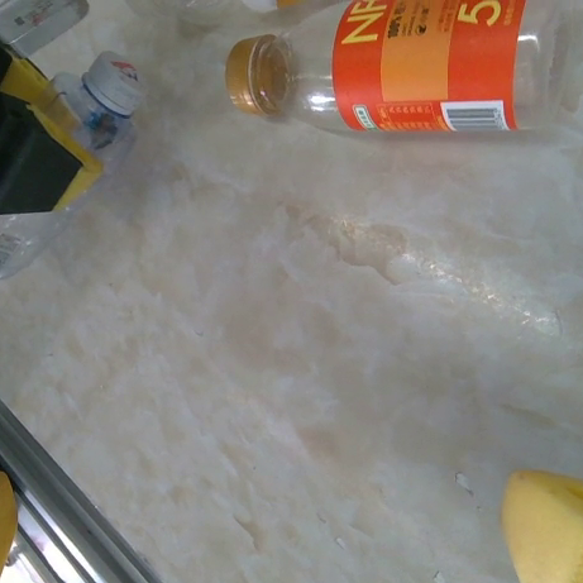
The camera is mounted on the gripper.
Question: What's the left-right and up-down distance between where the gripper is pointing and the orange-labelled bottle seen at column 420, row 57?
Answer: Right: 6.6 cm, up: 7.7 cm.

